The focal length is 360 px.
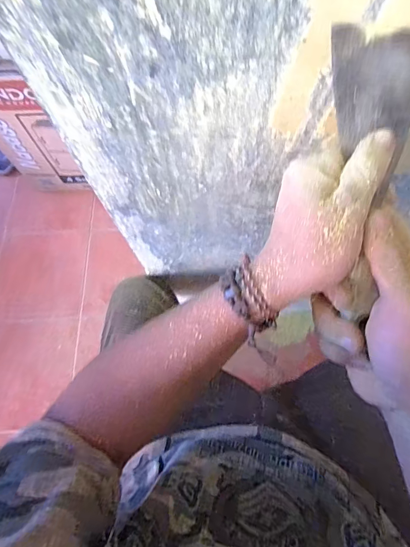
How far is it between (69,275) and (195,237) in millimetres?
874

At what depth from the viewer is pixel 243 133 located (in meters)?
0.28

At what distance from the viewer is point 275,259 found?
22.4 cm

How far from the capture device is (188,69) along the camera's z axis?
21.2 centimetres

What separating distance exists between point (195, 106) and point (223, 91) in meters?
0.03

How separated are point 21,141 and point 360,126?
1.10 meters

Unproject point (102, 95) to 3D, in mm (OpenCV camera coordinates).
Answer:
(-73, -127, 233)

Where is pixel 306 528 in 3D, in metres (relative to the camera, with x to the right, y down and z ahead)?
(0.085, 0.202, 0.341)

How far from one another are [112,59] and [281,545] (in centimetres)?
37.3

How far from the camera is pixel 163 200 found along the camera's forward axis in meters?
0.39

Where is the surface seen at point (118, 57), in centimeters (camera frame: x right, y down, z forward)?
(-5.5, -13.6, 20.2)

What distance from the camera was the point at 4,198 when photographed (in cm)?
133.6

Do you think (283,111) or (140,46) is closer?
(140,46)

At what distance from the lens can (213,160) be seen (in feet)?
1.04

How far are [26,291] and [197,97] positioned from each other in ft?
3.90

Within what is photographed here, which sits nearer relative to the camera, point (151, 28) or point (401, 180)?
point (151, 28)

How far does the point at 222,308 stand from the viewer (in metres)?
0.24

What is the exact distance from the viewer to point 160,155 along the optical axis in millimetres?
306

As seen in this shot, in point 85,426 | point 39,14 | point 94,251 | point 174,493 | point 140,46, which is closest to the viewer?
point 39,14

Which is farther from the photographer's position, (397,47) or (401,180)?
(401,180)

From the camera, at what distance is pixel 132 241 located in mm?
513

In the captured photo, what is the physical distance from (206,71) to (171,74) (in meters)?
0.02

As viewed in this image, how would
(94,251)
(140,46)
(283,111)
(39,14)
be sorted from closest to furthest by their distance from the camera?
(39,14) < (140,46) < (283,111) < (94,251)
